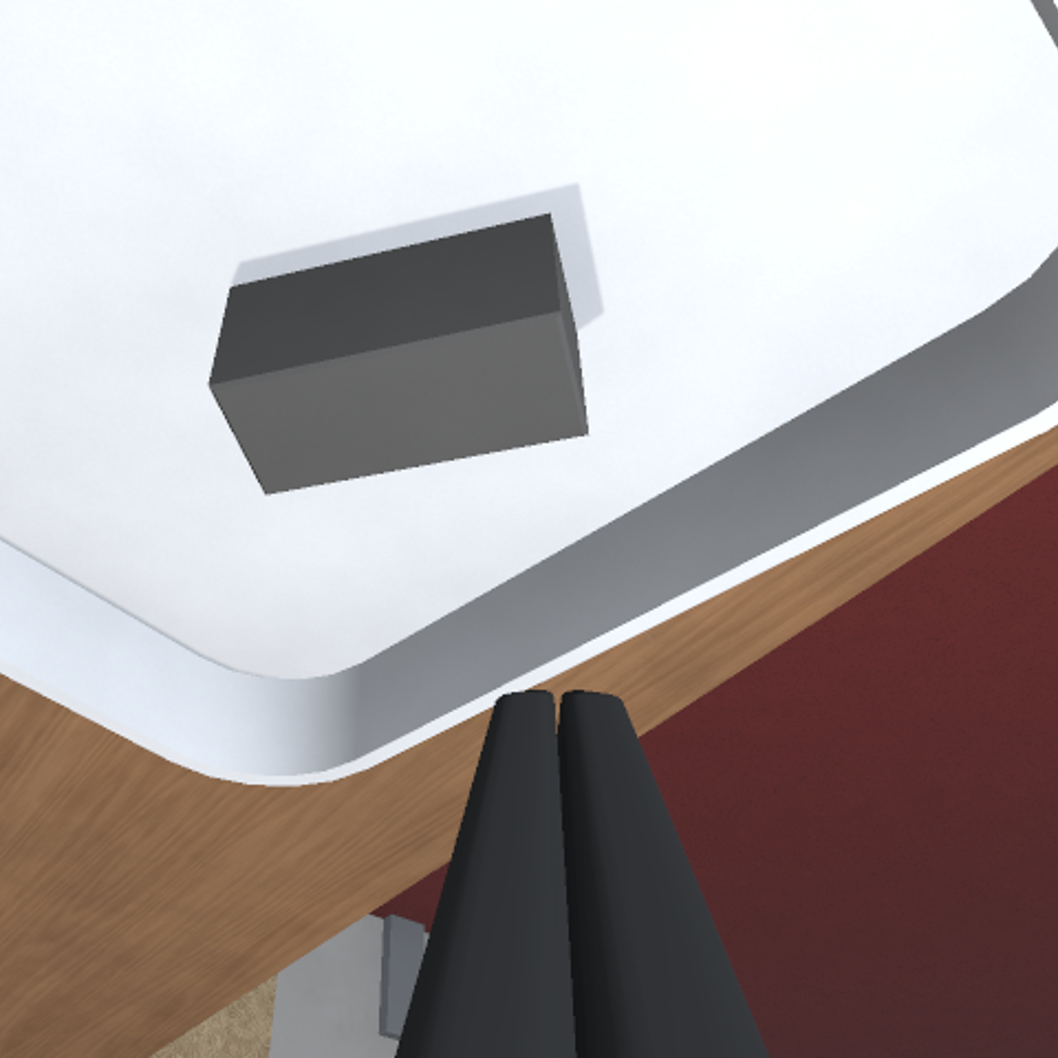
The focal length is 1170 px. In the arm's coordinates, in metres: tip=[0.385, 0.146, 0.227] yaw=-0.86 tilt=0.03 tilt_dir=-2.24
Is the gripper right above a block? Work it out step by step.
Block: pixel (402, 358)
Spot straight below the gripper: (510, 90)
Offset right in the image ≈ -0.020 m
Offset up in the image ≈ -0.036 m
Image right, in the arm's axes = (cos(yaw), sin(yaw)) = (cos(-0.86), sin(-0.86)) = (0.652, -0.758)
Image up, in the arm's axes = (-sin(yaw), cos(yaw)) = (0.758, 0.652)
Move = offset right × image right + offset up × image up = -0.020 × (0.652, -0.758) + (-0.036) × (0.758, 0.652) = (-0.040, -0.008) m
Goal = tip + move = (0.385, 0.146) + (-0.040, -0.008) = (0.345, 0.138) m
Distance to move = √((-0.040)² + (-0.008)²) = 0.041 m
Lined up (within 0.02 m)? 0.041 ≥ 0.02, so no
